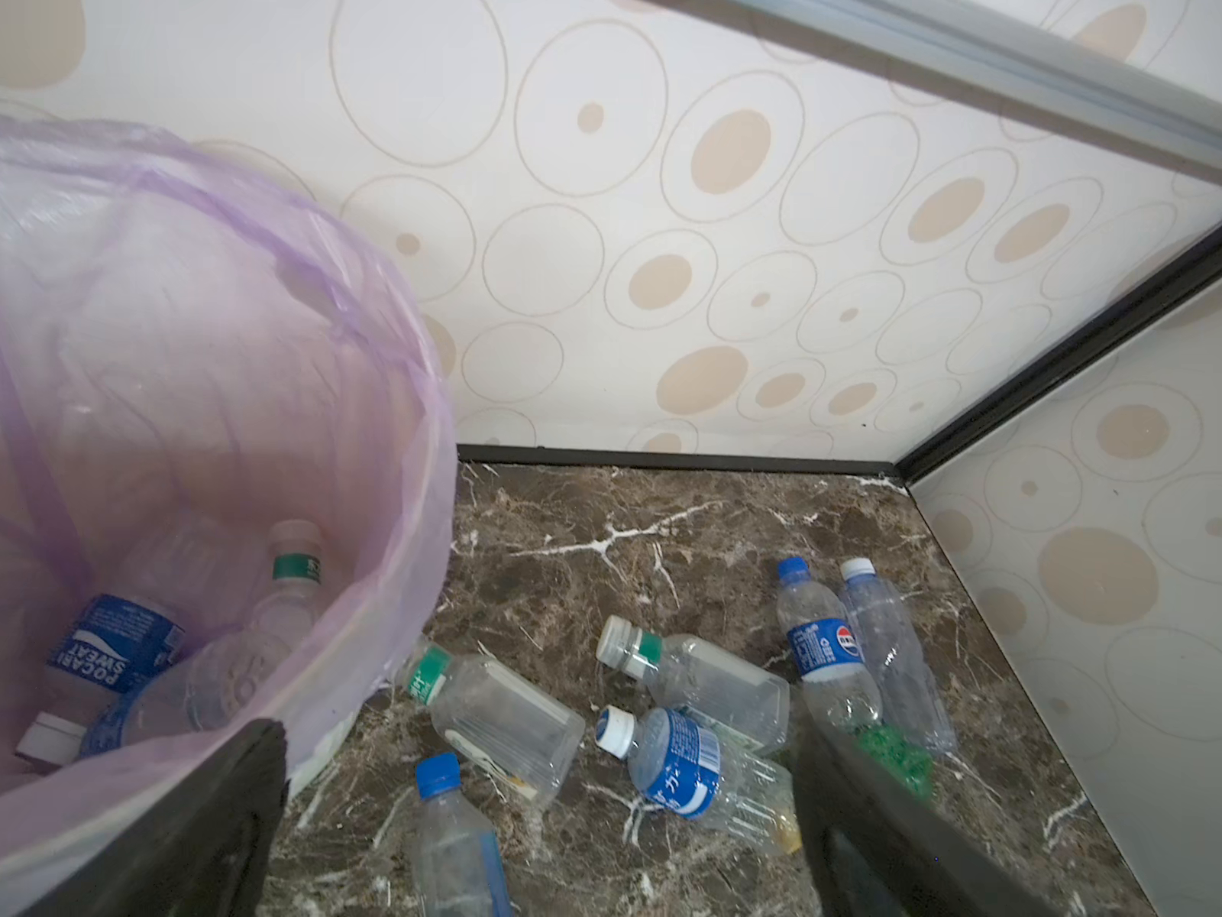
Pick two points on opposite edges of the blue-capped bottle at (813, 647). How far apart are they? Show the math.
True size ≈ 6.1 cm
Edge pixels: (792, 657), (853, 631)
Size in pixels = √((853 - 792)² + (657 - 631)²) = 66 px
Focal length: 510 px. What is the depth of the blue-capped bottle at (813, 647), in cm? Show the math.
Depth = focal length · true size / size in pixels = 510 · 6.1 / 66 = 47.1 cm
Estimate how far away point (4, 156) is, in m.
0.21
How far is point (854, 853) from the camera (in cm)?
7.8
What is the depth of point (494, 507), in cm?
53.6
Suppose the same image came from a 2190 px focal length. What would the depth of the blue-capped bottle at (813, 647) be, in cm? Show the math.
Depth = focal length · true size / size in pixels = 2190 · 6.1 / 66 = 202.4 cm
